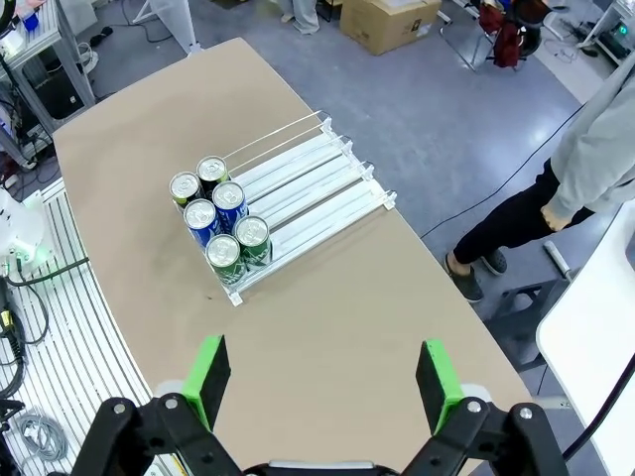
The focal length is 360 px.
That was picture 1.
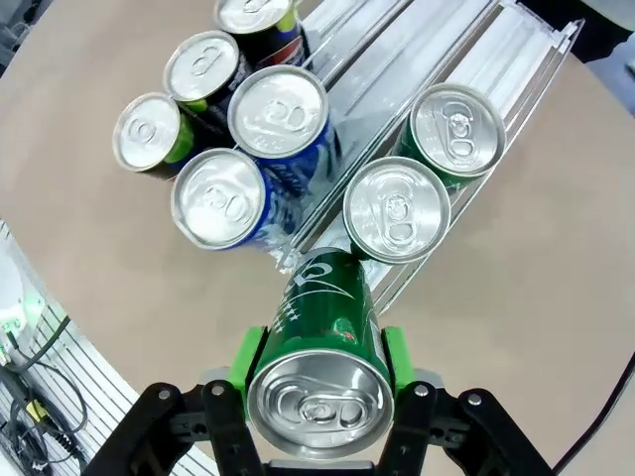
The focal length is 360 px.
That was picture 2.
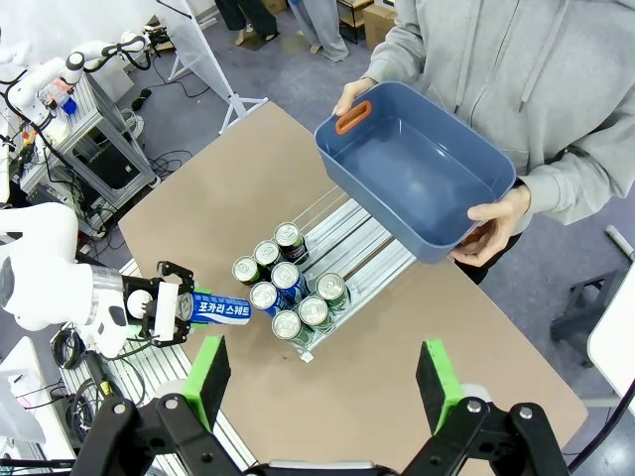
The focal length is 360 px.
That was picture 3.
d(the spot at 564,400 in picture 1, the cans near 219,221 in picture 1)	1004 mm
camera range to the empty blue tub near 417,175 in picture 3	601 mm
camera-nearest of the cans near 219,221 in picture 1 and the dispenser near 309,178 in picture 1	the cans
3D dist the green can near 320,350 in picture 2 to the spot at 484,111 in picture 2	144 mm
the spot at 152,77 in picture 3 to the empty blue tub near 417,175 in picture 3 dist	2913 mm
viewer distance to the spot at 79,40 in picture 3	2007 mm
